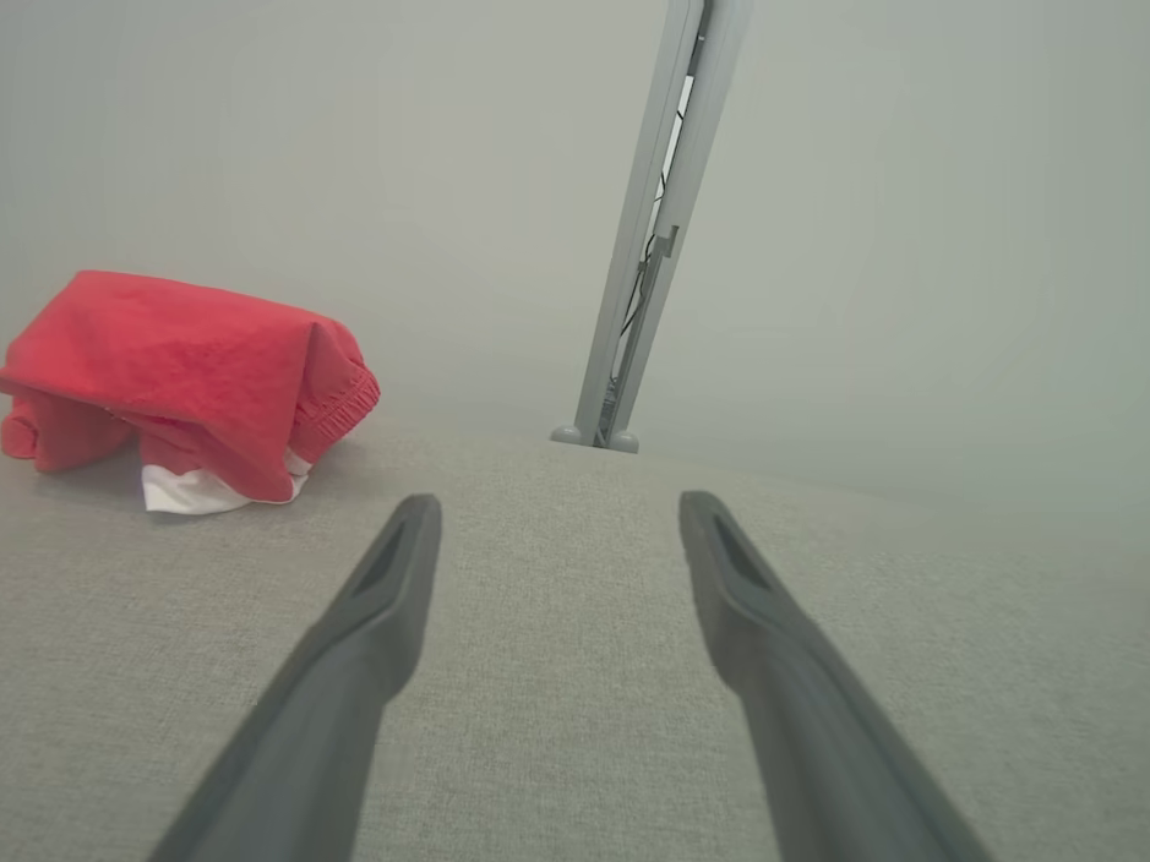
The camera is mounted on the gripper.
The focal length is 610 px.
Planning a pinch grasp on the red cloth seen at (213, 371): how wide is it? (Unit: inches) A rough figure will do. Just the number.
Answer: 4
